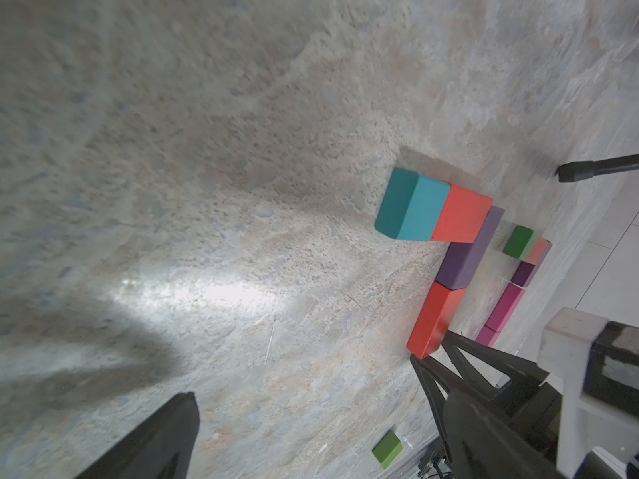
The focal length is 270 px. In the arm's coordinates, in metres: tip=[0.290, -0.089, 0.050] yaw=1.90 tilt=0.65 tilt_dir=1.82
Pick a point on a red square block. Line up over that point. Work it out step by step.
Red square block: pixel (463, 214)
Spot straight below the gripper: (272, 335)
Offset right in the image ≈ 0.116 m
Offset up in the image ≈ 0.032 m
Image right, in the arm's axes = (cos(yaw), sin(yaw)) = (cos(1.90), sin(1.90)) = (-0.323, 0.946)
Image up, in the arm's axes = (-sin(yaw), cos(yaw)) = (-0.946, -0.323)
Move = offset right × image right + offset up × image up = 0.116 × (-0.323, 0.946) + 0.032 × (-0.946, -0.323) = (-0.068, 0.099) m
New position = tip + move = (0.290, -0.089) + (-0.068, 0.099) = (0.222, 0.010) m
Length of the move = √((-0.068)² + 0.099²) = 0.120 m
Lined up before moving (within 0.02 m)? 0.120 ≥ 0.02, so no
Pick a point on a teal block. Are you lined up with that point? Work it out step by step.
Teal block: pixel (411, 209)
Spot straight below the gripper: (272, 335)
Offset right in the image ≈ 0.066 m
Offset up in the image ≈ 0.046 m
Image right, in the arm's axes = (cos(yaw), sin(yaw)) = (cos(1.90), sin(1.90)) = (-0.323, 0.946)
Image up, in the arm's axes = (-sin(yaw), cos(yaw)) = (-0.946, -0.323)
Move = offset right × image right + offset up × image up = 0.066 × (-0.323, 0.946) + 0.046 × (-0.946, -0.323) = (-0.065, 0.048) m
New position = tip + move = (0.290, -0.089) + (-0.065, 0.048) = (0.225, -0.041) m
Length of the move = √((-0.065)² + 0.048²) = 0.081 m
Lined up (within 0.02 m)? 0.081 ≥ 0.02, so no
